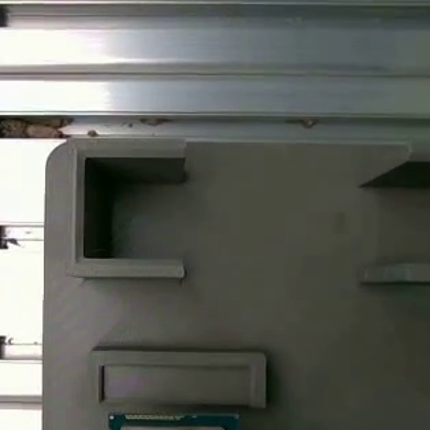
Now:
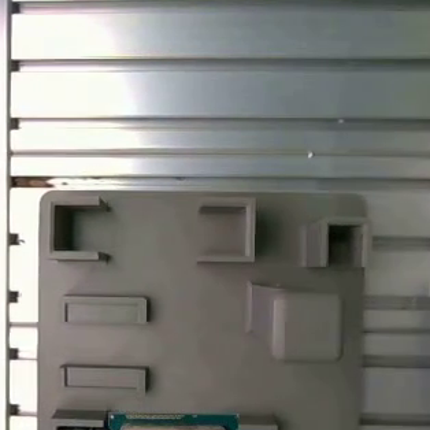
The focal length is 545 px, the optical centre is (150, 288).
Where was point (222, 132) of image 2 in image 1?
[398, 34]
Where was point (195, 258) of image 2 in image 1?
[357, 273]
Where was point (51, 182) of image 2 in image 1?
[67, 131]
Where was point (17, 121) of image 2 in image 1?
[2, 14]
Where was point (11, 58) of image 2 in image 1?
out of view
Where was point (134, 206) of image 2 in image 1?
[234, 172]
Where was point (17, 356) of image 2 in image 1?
out of view
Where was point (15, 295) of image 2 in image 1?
out of view
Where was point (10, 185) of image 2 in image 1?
out of view
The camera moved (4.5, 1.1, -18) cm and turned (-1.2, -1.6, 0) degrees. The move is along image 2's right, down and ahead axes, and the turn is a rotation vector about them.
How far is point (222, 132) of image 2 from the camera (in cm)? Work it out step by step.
In image 1: (398, 34)
Lens distortion: small
With the camera's turn undone = (398, 34) rotated by (1.2, 1.6, 0) degrees = (419, 16)
Parallax in x = 419 - 222 = 197 px
Pixels from centre = 419 - 150 = 269 px
Depth = (focal length · move right - pixels from centre · move ahead) / parallax = (545 · 4.5 - 269 · (-18)) / 197 = (2452.5 - (-4842)) / 197 = 7294.5 / 197 = 37.0 cm
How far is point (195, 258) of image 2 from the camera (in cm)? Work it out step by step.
In image 1: (357, 273)
Lens distortion: small
With the camera's turn undone = (357, 273) rotated by (1.2, 1.6, 0) degrees = (375, 261)
Parallax in x = 375 - 195 = 180 px
Pixels from centre = 375 - 150 = 225 px
Depth = (focal length · move right - pixels from centre · move ahead) / parallax = (545 · 4.5 - 225 · (-18)) / 180 = (2452.5 - (-4050)) / 180 = 6502.5 / 180 = 36.1 cm
